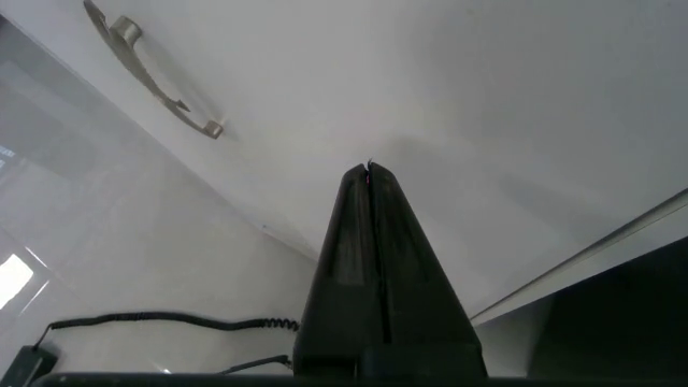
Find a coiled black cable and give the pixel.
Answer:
(161, 316)

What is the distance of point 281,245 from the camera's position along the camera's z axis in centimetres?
96.1
